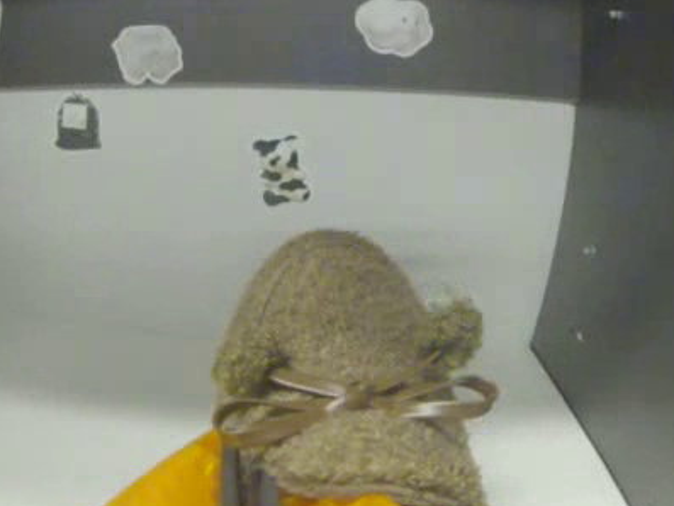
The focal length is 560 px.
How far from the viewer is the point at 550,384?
0.365m

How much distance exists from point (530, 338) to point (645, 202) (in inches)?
7.22

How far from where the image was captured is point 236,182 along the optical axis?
0.352 meters

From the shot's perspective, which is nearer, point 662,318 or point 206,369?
point 662,318

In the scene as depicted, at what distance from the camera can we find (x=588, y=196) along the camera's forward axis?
33.2cm

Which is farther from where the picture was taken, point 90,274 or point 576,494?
point 90,274

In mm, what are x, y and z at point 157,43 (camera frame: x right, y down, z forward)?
(-112, -153, 311)

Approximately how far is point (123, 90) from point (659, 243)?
0.339 m

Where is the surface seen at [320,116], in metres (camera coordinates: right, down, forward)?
(-0.009, -0.098, 0.336)

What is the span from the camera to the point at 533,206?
1.206ft

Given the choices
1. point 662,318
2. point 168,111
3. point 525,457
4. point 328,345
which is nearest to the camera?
point 328,345

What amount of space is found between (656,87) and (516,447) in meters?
0.241

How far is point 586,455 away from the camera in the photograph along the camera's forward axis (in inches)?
11.34

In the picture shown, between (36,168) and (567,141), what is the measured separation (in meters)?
0.377

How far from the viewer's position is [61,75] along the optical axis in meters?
0.314

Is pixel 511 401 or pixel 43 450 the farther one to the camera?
pixel 511 401

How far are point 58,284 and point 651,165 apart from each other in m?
0.411

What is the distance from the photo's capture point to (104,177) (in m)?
0.345

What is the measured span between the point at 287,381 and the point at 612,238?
0.242 metres

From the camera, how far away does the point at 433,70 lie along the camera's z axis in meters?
0.327

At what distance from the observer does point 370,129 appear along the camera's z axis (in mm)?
341

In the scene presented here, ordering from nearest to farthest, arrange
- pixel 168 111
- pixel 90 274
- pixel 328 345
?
pixel 328 345, pixel 168 111, pixel 90 274

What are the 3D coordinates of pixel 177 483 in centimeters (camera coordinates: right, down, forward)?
(-3.4, 6.2, 11.3)
